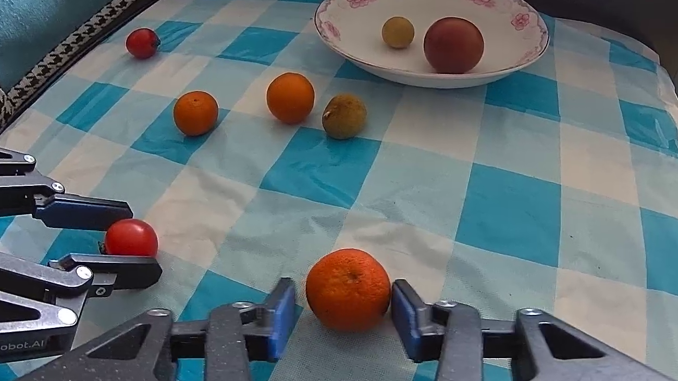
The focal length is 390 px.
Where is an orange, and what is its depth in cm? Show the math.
Position in the image: (347, 297)
Opposite edges: (305, 290), (391, 290)
Apparent span = 391 − 305 = 86 px
Real span ≈ 3.0 cm
Distance from the camera = focal length × real span ÷ apparent span = 390 × 3.0 ÷ 86 = 13.6 cm
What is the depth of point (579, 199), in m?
0.188
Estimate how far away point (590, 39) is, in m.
0.270
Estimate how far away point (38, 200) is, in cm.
14.2
